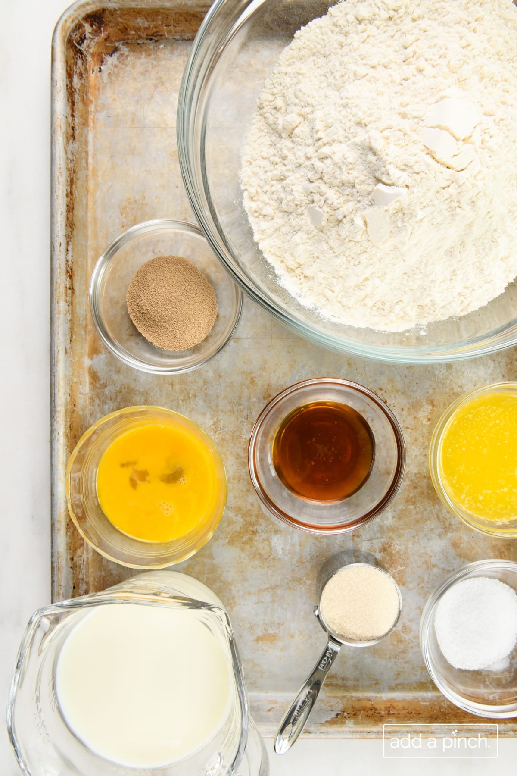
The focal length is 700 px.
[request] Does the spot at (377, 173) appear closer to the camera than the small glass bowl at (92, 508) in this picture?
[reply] yep
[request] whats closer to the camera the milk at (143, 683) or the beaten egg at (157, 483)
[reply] milk
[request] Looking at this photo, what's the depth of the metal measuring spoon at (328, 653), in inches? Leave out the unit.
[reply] 17.2
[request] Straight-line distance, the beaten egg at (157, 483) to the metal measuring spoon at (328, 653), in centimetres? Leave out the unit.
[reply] 15.1
